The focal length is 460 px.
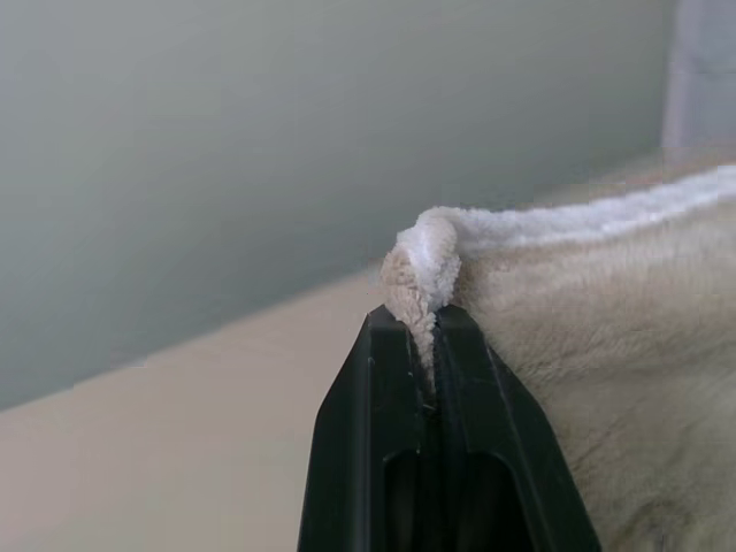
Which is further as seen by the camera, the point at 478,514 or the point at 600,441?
the point at 600,441

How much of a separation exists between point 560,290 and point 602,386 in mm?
22

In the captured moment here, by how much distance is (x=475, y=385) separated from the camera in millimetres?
69

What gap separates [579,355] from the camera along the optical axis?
9.4 centimetres

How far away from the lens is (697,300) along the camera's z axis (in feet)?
0.324

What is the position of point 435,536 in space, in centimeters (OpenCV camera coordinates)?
(1.0, 3.8, 6.6)

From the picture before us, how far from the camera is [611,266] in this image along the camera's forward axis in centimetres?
10.1

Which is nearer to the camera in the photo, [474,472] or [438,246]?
[474,472]

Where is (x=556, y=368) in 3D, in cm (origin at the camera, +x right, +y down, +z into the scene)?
(3.9, 1.9, 9.3)

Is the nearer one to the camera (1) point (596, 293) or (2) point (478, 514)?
(2) point (478, 514)

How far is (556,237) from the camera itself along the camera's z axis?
0.105m

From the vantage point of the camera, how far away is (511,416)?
0.065 metres

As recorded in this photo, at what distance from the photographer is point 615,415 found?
9.3cm

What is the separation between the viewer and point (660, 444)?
91 millimetres

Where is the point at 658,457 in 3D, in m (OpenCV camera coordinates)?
(0.058, 0.036, 0.090)

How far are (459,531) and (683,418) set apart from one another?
6.3 centimetres

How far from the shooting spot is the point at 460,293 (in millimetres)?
93

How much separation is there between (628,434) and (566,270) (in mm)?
36

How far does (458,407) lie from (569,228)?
6.2 cm

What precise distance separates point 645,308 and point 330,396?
72 millimetres
